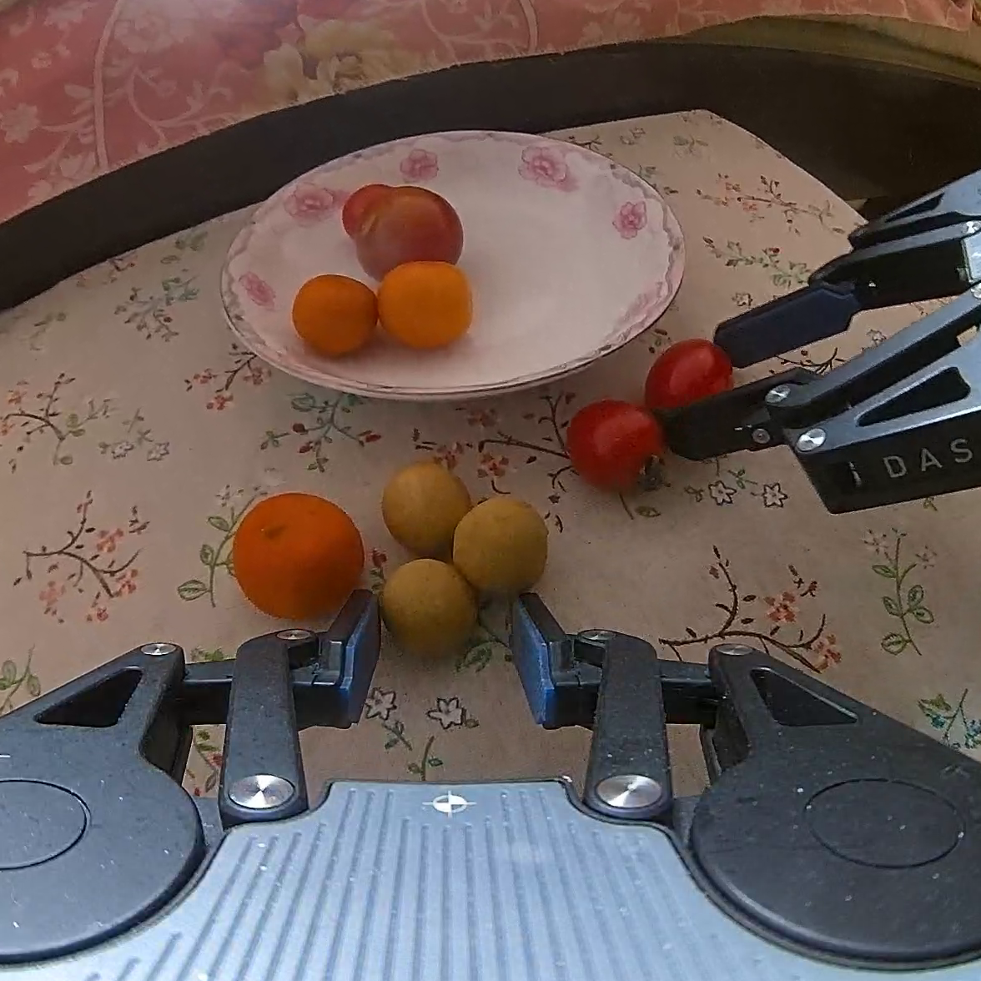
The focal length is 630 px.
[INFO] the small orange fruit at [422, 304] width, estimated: 3.3 cm
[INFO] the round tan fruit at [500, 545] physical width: 2.5 cm
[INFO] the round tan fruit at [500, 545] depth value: 15.9 cm
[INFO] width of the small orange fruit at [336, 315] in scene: 3.0 cm
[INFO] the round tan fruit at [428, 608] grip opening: 2.7 cm
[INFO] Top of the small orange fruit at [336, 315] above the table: 3.3 cm
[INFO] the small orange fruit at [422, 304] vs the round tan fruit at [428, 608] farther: The small orange fruit
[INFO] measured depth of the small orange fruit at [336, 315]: 21.2 cm
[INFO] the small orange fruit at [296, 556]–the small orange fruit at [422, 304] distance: 9.9 cm
